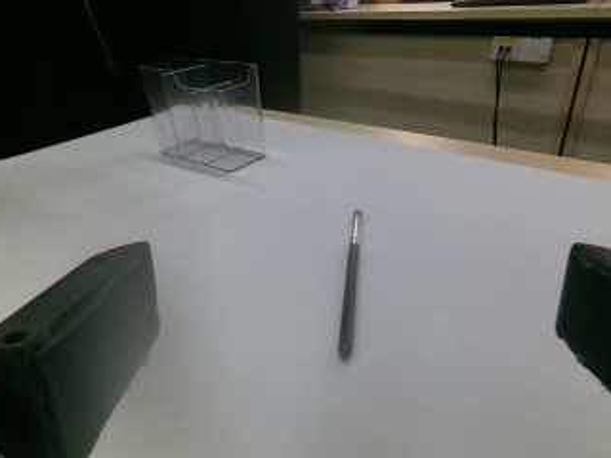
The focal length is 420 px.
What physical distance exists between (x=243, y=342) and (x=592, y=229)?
0.264m

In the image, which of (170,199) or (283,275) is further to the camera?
(170,199)

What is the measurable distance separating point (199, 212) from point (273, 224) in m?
0.073

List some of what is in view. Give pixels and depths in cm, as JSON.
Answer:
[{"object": "organiser", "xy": [203, 115], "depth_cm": 42.4}, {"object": "stick", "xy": [350, 287], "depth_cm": 25.6}]

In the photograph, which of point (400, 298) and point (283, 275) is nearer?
point (400, 298)

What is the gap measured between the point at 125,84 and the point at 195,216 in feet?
2.420

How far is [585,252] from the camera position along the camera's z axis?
80mm

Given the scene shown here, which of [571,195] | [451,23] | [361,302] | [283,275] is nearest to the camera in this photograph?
[361,302]

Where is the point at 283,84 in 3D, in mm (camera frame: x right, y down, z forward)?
(-74, -493, 1419)

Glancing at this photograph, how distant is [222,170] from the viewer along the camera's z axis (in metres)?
0.448

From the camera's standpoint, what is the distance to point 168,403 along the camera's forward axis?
200mm

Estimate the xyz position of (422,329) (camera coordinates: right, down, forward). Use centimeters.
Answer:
(6.5, 5.6, 22.8)

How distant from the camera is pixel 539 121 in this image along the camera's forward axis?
53.72 inches

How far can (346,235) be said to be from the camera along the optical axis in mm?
318

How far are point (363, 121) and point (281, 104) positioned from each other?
453mm

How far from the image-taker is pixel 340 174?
41.7 cm

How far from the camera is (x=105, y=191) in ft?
1.382

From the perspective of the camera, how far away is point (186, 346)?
231 mm
